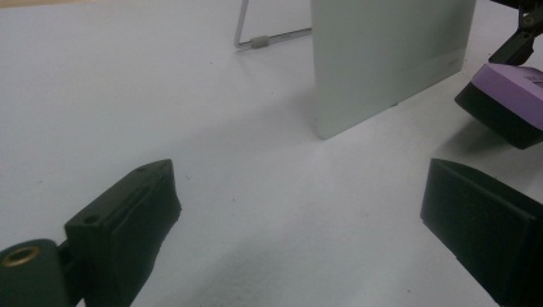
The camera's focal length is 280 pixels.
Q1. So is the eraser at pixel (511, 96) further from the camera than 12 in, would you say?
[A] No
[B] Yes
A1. [A] No

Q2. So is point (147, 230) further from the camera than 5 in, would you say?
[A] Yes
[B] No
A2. [B] No

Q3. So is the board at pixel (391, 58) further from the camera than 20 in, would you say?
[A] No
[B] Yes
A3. [A] No

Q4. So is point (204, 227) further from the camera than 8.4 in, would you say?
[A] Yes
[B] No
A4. [B] No

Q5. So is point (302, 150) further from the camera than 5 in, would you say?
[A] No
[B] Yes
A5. [B] Yes

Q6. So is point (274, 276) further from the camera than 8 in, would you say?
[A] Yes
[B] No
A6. [B] No

